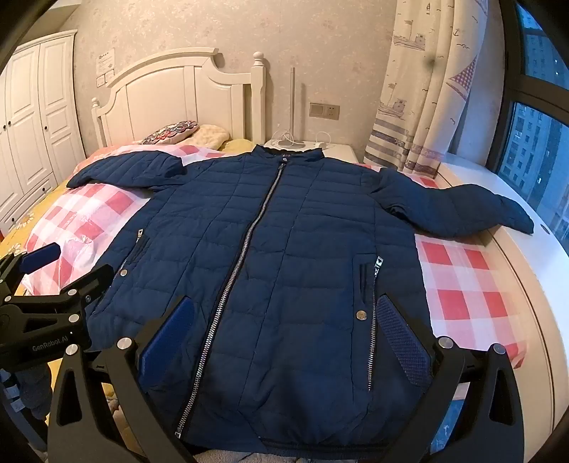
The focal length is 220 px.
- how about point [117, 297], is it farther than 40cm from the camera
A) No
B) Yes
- A
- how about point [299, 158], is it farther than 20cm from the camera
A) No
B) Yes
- B
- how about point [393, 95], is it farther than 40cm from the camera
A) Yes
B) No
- A
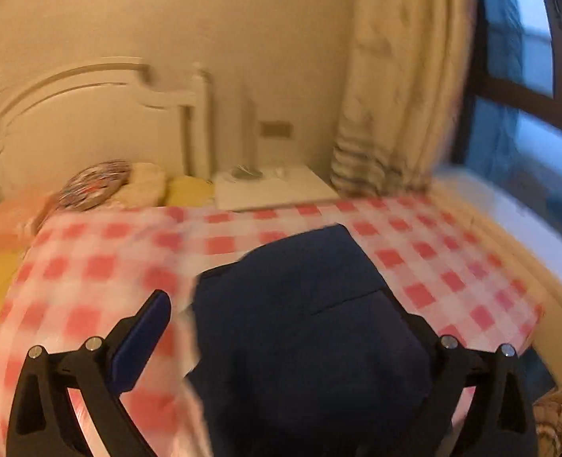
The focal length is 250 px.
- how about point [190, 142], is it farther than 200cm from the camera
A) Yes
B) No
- B
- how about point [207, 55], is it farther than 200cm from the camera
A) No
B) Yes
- A
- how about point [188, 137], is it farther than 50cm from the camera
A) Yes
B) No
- A
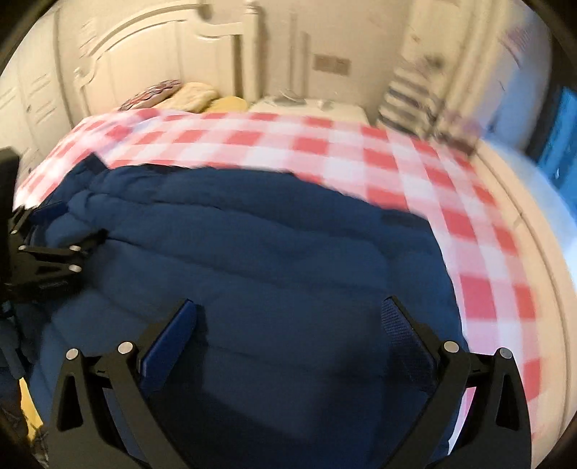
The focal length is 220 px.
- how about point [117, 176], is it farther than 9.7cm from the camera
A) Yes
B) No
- A
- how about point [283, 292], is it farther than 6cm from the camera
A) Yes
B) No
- A
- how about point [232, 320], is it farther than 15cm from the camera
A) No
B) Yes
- A
